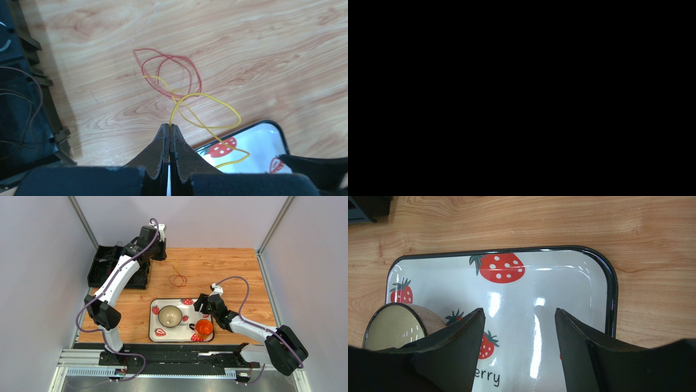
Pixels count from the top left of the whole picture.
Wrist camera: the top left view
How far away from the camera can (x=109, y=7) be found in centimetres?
37.1

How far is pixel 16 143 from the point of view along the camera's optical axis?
0.34 m

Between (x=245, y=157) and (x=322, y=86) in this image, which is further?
(x=322, y=86)

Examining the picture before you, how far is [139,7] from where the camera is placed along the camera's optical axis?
381 millimetres

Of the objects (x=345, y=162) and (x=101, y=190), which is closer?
(x=101, y=190)

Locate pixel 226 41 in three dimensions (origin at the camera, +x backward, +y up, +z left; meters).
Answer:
(-0.416, 0.113, -0.107)

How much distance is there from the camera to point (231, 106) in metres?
0.42

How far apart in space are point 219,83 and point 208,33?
4.05 inches

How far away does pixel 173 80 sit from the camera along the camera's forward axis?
394mm

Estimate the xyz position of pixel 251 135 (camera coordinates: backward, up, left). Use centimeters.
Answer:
(-42.2, -7.8, -16.0)

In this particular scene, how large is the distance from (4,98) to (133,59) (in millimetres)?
225

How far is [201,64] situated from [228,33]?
0.285ft

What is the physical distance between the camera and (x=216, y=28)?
41.2 centimetres

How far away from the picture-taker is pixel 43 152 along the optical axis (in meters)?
0.34

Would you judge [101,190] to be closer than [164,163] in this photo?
Yes

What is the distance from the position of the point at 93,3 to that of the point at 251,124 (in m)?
0.38

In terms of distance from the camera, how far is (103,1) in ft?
1.21
